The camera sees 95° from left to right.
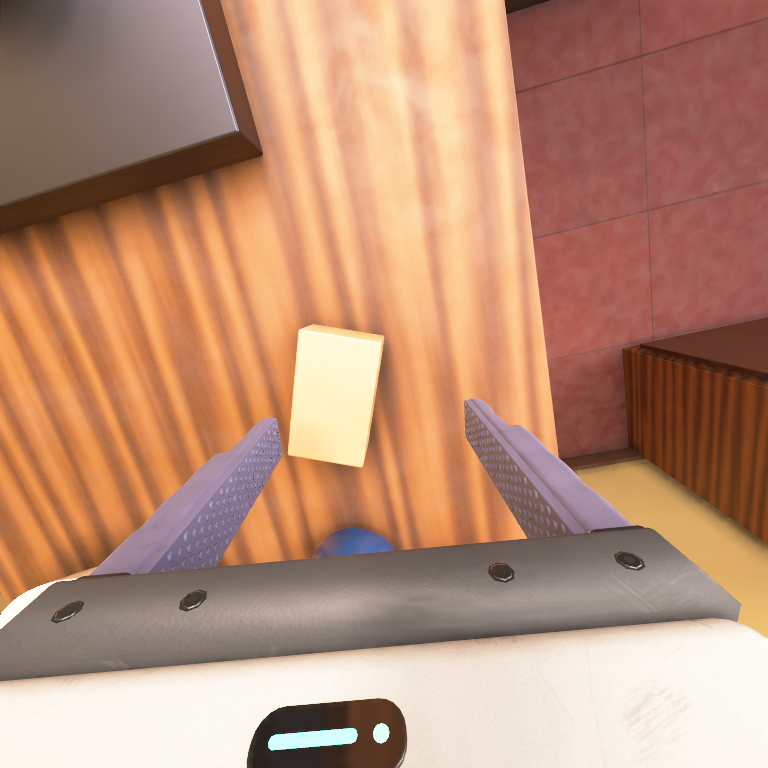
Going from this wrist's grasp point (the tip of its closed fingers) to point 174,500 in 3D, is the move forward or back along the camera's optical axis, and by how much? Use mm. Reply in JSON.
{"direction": "back", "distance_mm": 84}

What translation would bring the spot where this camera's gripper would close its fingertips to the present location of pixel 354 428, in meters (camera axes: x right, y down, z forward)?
(-0.015, 0.008, 0.056)

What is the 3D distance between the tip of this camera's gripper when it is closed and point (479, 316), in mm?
133

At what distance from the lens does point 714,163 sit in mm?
914

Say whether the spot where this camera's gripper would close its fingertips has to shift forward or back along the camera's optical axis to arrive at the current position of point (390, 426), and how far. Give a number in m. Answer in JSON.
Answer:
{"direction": "forward", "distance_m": 0.096}

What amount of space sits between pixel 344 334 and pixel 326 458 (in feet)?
0.318

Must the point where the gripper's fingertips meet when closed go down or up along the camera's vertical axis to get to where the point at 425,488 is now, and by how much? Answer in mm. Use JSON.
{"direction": "down", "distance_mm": 69}

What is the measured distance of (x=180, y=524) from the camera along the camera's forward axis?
0.109m

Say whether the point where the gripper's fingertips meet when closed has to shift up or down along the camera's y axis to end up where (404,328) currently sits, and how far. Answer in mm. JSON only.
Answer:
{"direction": "up", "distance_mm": 71}

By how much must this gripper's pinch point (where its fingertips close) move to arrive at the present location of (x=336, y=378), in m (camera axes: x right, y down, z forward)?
(-0.028, -0.030, 0.046)

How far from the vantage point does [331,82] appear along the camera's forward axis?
0.786ft

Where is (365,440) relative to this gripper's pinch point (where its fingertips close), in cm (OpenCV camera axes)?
(-0.7, 1.7, 5.8)

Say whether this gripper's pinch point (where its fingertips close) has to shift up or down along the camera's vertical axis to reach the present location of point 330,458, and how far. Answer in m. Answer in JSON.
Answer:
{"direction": "down", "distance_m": 0.032}

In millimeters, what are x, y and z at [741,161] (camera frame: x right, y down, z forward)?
(935, -582, 909)

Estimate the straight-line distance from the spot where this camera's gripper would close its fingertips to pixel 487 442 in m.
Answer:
0.072

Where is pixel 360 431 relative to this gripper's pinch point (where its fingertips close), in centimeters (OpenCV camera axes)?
(-1.1, 1.0, 5.6)

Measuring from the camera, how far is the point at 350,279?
0.273 metres

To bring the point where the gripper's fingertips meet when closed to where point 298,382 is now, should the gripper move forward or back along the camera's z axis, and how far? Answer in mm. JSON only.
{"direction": "forward", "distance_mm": 49}

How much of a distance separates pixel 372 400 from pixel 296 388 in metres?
0.057

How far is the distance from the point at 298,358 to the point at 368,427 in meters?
0.073
